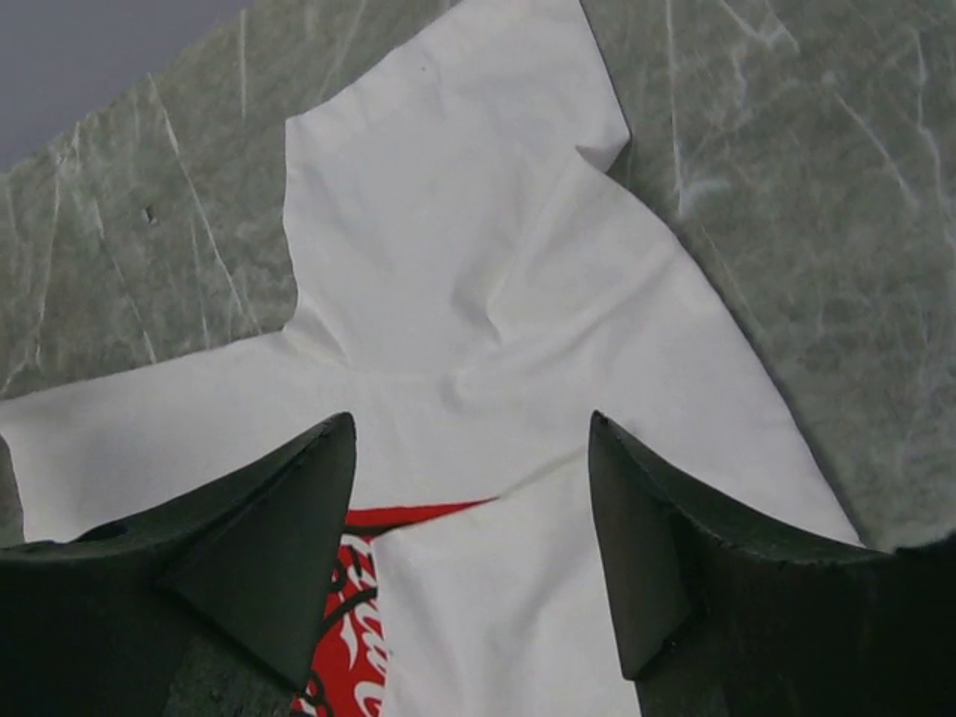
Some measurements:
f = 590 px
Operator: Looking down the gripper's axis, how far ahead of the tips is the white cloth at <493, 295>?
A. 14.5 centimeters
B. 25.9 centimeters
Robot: A.
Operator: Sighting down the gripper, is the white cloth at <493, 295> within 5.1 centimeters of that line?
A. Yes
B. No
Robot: B.
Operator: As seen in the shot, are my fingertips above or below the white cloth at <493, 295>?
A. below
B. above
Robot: A.
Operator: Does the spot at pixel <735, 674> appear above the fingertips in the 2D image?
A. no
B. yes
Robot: A.
